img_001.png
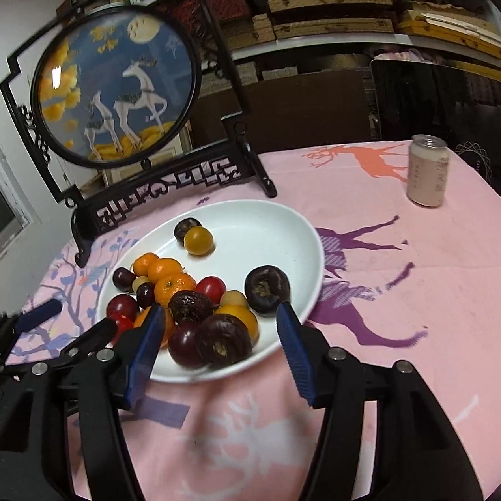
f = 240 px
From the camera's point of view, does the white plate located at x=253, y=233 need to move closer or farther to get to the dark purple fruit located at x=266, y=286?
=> closer
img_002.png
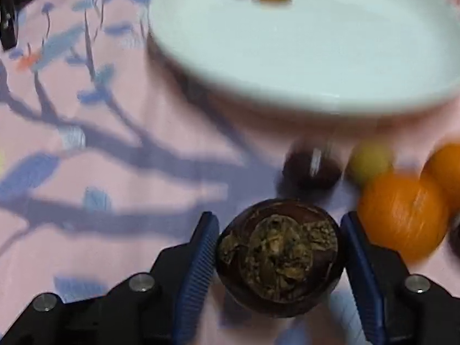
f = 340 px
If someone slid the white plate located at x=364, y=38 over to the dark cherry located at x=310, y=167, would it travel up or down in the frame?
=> down
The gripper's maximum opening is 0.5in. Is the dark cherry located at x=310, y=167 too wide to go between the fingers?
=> yep
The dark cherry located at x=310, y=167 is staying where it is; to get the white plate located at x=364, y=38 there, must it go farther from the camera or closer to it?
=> closer
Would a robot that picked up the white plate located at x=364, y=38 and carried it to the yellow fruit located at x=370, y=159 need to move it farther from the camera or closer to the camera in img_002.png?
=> closer
